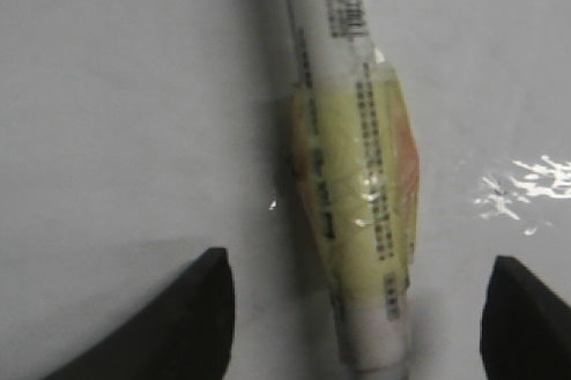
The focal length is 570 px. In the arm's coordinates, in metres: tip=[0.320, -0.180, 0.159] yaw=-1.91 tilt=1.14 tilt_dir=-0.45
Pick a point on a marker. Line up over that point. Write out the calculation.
Marker: pixel (350, 179)
Spot straight below the gripper: (359, 294)
Error right in the image ≈ -0.008 m
Error up in the image ≈ 0.009 m
Image right, in the arm's axes = (cos(yaw), sin(yaw)) = (cos(-1.91), sin(-1.91)) = (-0.333, -0.943)
Image up, in the arm's axes = (-sin(yaw), cos(yaw)) = (0.943, -0.333)
Move = error right × image right + error up × image up = -0.008 × (-0.333, -0.943) + 0.009 × (0.943, -0.333) = (0.011, 0.005) m
New position = tip + move = (0.320, -0.180) + (0.011, 0.005) = (0.331, -0.175) m
Length of the move = √(0.011² + 0.005²) = 0.012 m
Lined up already (within 0.02 m)? 0.012 < 0.02, so yes
